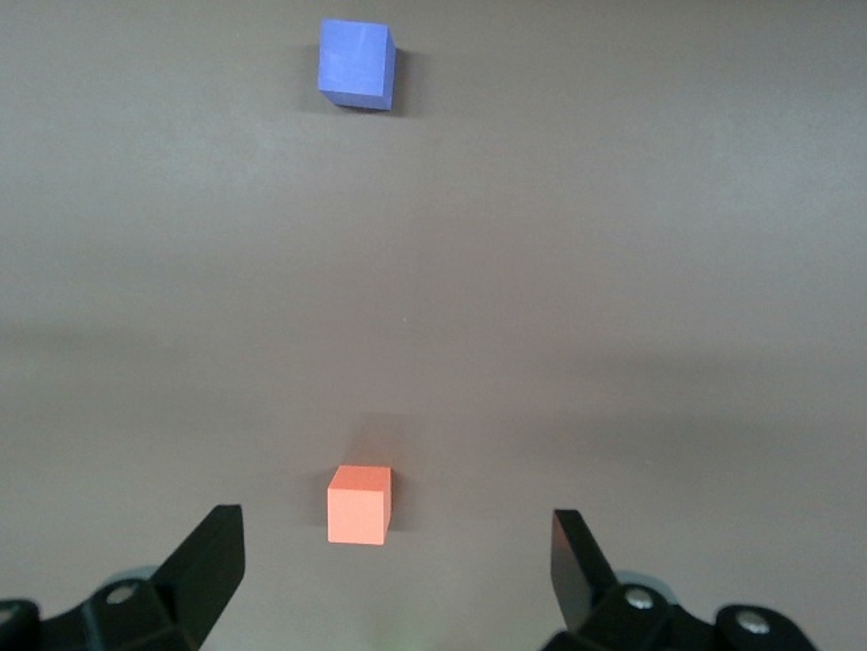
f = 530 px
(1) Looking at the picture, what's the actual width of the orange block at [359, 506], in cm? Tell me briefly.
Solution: It's about 6.7 cm across.
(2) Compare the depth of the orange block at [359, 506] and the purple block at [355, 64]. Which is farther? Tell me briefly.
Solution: Looks like the orange block.
